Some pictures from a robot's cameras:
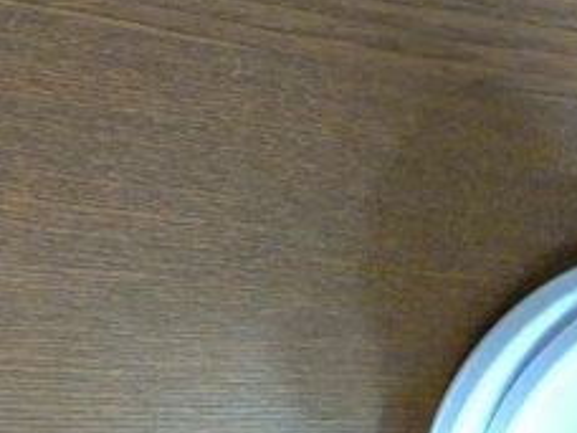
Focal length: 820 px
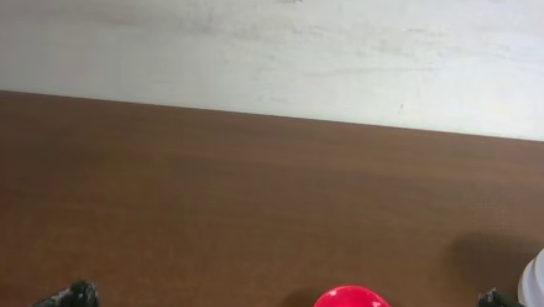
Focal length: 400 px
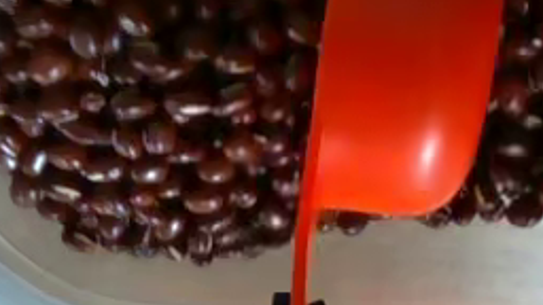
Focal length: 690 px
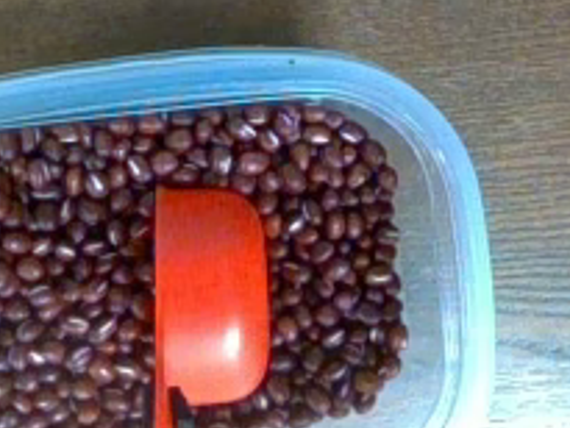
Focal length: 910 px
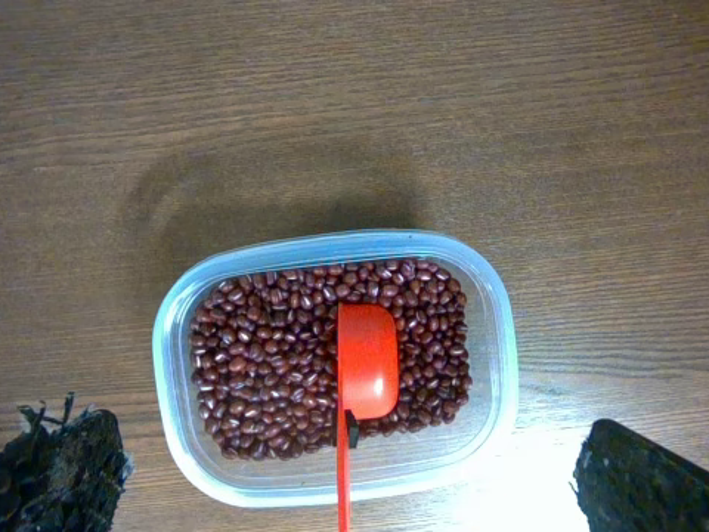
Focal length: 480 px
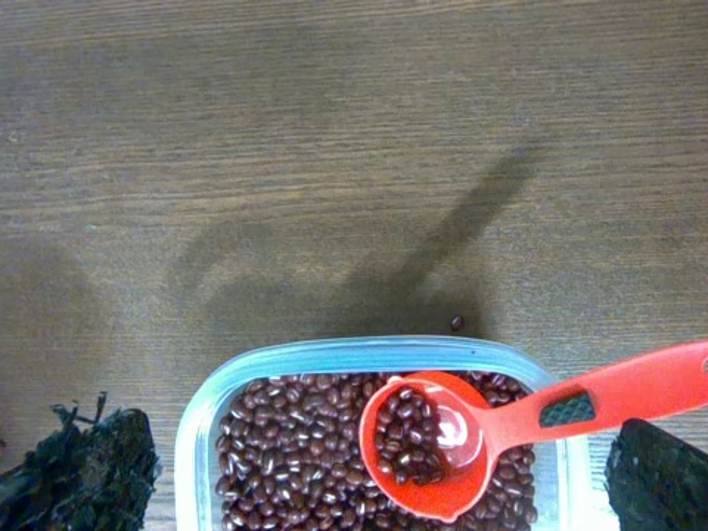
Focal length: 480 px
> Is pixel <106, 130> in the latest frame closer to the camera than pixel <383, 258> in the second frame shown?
Yes
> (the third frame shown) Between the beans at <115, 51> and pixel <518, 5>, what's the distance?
6.6 centimeters
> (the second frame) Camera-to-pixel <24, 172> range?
45.1 centimeters
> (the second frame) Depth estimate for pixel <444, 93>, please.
59.6 centimeters
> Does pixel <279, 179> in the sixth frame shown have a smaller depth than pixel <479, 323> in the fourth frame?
No
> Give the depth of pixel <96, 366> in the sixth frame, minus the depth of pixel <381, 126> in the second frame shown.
-34.3 centimeters
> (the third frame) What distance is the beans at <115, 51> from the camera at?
11.6 centimeters
